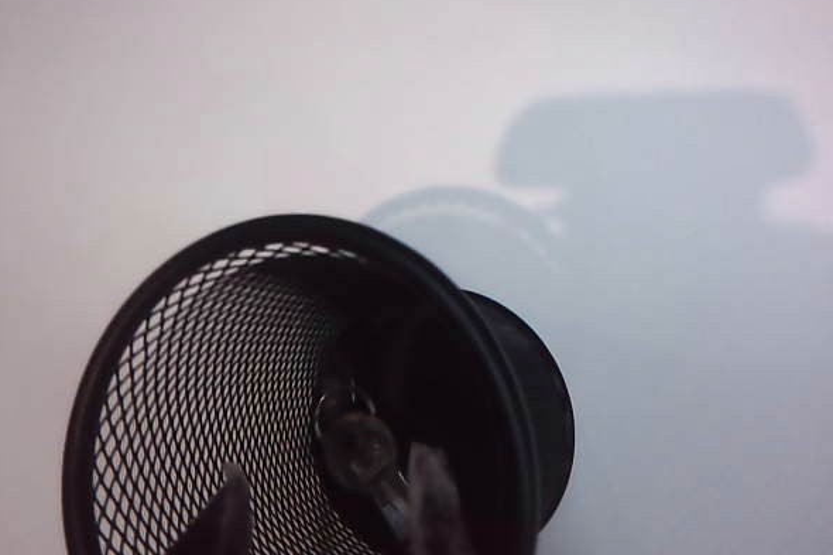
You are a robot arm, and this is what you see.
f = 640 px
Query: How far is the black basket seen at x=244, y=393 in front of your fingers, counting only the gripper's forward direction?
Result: 6.0 centimeters
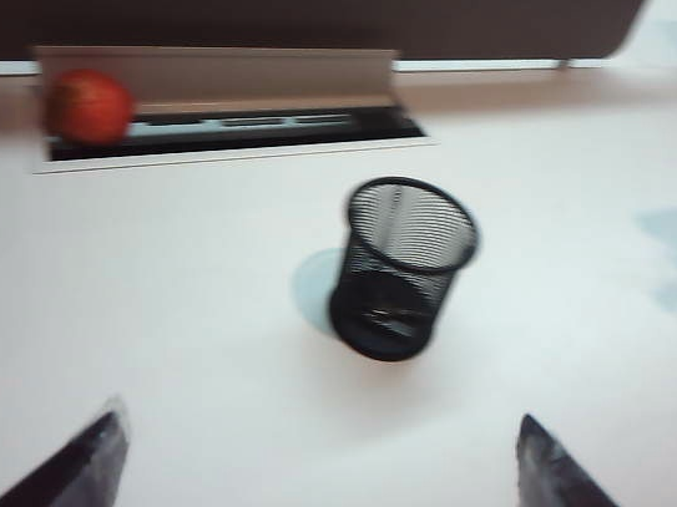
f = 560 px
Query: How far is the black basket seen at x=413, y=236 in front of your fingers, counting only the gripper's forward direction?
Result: 28.8 centimeters
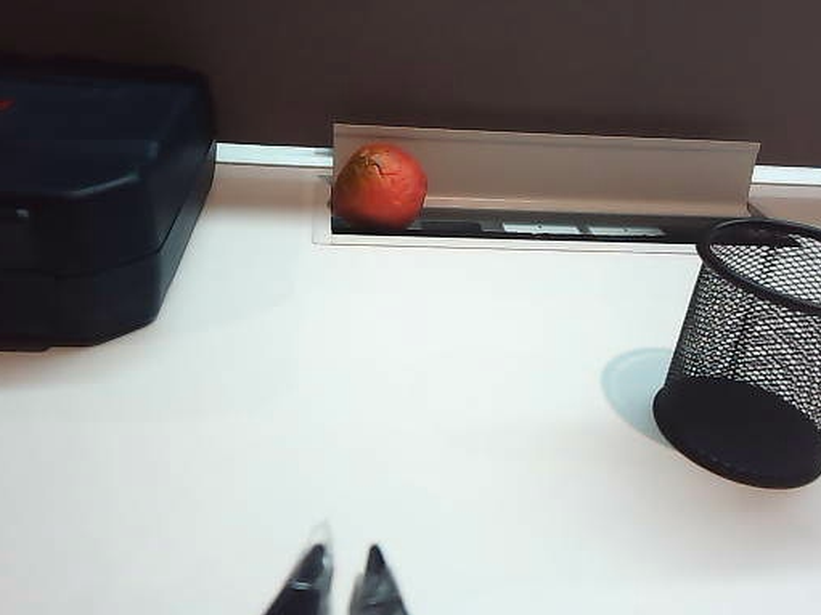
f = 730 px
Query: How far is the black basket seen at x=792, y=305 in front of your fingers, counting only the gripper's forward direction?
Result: 19.0 centimeters
